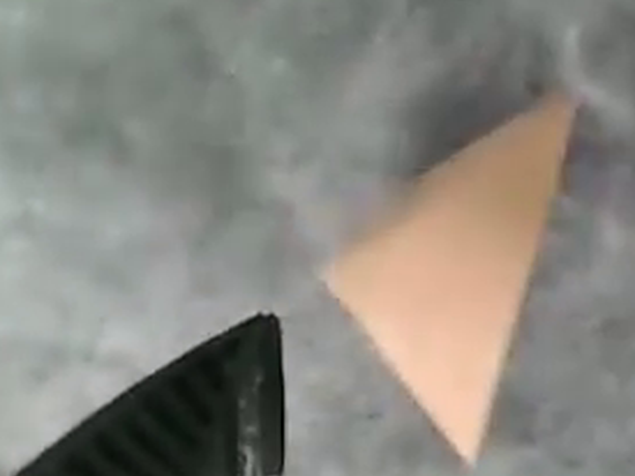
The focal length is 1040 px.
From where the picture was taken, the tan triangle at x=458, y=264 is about 12.8 centimetres away.
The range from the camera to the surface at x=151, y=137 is 13.2 centimetres.
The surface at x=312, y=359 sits 13.8 centimetres from the camera.
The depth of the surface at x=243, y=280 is 13.7 centimetres.
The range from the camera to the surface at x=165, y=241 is 13.7 centimetres.
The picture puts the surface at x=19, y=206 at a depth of 14.0 centimetres.
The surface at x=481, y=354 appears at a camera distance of 13.0 centimetres.
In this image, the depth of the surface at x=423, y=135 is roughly 12.4 centimetres.
